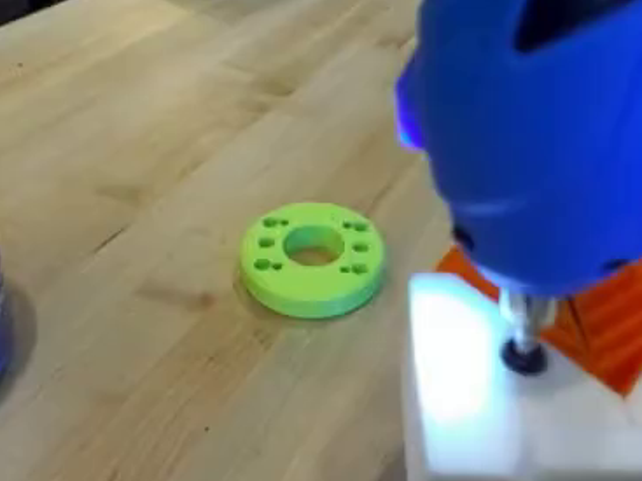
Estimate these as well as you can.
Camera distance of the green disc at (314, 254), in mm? The camera is 409 mm from the green disc at (314, 254).
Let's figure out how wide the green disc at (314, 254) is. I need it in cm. 8.5 cm
